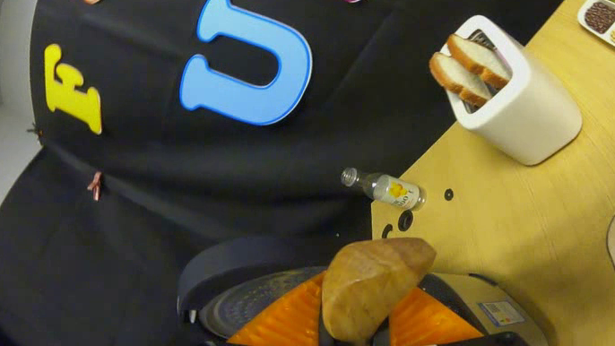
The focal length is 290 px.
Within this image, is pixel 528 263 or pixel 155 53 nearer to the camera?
pixel 528 263

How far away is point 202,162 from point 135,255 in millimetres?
593

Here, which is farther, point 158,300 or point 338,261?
point 158,300

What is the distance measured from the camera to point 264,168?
0.76m

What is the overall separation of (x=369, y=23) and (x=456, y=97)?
0.891 ft

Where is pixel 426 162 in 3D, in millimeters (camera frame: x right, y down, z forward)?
(286, -25, 657)

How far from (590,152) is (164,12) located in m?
0.86

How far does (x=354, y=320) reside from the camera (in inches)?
3.43

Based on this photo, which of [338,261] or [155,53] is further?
[155,53]

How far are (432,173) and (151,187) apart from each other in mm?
790

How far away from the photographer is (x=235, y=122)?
27.16 inches

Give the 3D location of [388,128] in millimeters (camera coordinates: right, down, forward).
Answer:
(198, -122, 680)

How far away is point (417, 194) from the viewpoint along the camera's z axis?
615mm

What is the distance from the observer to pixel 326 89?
2.035 feet

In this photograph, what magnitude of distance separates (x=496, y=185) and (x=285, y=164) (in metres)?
0.51

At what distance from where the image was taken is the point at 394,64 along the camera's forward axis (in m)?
0.55

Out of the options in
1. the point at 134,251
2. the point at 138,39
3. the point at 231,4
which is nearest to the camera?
the point at 231,4

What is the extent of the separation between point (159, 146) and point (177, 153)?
0.06m

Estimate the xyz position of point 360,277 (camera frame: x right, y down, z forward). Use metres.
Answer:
(0.016, 0.039, 0.087)

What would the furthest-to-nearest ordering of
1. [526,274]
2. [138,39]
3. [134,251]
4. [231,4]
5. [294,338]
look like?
[134,251]
[138,39]
[231,4]
[526,274]
[294,338]

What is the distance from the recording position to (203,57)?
58.7 cm

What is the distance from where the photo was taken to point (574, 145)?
0.27m

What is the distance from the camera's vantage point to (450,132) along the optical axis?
23.38 inches
